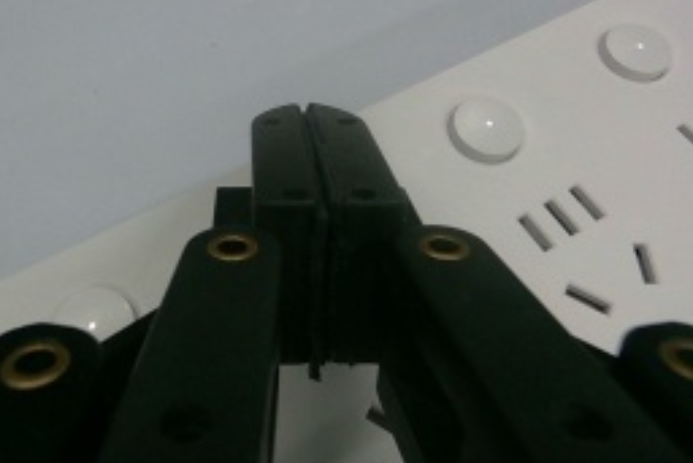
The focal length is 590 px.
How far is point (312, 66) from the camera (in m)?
0.169
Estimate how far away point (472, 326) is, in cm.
6.3
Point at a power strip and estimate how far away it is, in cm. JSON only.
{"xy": [621, 144], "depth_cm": 11.8}
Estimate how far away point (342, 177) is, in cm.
8.7
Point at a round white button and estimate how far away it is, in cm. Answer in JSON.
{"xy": [632, 44], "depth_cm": 12.8}
